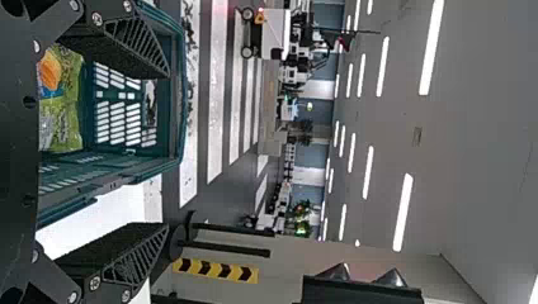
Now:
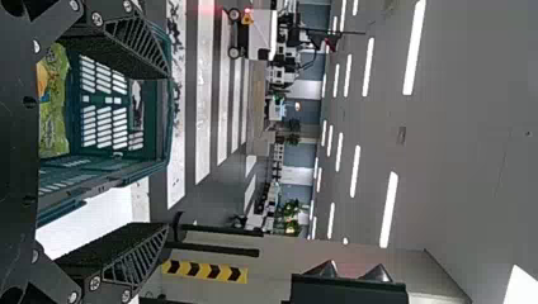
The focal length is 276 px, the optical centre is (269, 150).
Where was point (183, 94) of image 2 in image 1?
[196, 93]
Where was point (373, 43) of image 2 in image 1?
[388, 43]
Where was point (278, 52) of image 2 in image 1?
[291, 52]
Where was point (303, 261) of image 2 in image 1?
[314, 262]
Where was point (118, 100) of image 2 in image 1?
[131, 96]
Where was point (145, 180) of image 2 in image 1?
[158, 178]
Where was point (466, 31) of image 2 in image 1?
[487, 28]
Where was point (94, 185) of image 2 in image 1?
[105, 182]
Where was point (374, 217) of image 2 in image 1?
[388, 219]
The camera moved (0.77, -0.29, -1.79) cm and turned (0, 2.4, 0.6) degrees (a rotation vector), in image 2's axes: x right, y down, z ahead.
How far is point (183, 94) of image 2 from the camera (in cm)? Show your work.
In image 1: (196, 93)
Lens distortion: small
With the camera's turn undone = (196, 93) rotated by (0, -2.4, -0.6) degrees = (183, 93)
Shift in y = 93 − 94 = -1 px, too small to triangulate
Depth ≈ 271.7 cm
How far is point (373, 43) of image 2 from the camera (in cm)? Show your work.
In image 1: (388, 43)
Lens distortion: small
With the camera's turn undone = (388, 43) rotated by (0, -2.4, -0.6) degrees = (373, 44)
Shift in y = 44 − 43 = 1 px, too small to triangulate
Depth ≈ 584.0 cm
